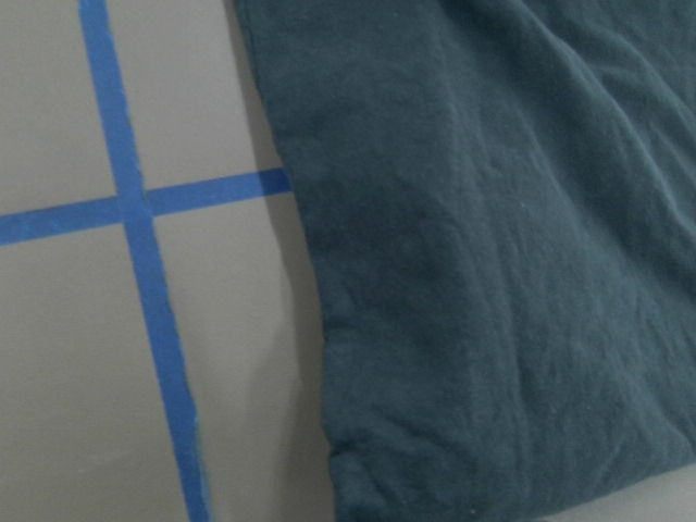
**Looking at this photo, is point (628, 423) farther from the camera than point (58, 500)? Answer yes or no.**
yes

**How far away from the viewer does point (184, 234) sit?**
about 18.3 cm

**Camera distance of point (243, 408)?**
about 17.9 cm

